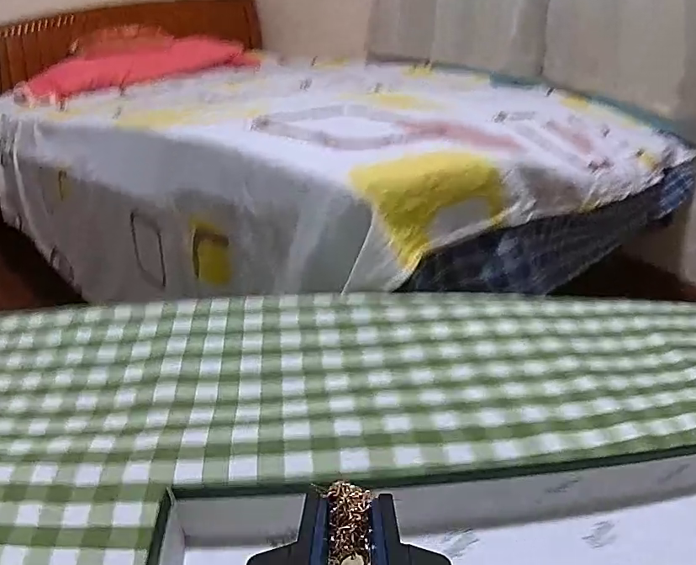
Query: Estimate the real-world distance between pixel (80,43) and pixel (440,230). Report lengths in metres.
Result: 2.07 metres
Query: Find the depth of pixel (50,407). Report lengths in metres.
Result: 0.31 metres
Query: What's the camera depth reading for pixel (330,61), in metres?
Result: 2.25 metres
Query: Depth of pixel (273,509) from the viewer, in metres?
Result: 0.20 metres
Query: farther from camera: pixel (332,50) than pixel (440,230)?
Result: yes
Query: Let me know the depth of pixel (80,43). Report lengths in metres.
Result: 1.85 metres
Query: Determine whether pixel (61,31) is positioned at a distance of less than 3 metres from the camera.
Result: yes
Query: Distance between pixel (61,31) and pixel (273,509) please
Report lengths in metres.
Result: 2.42 metres
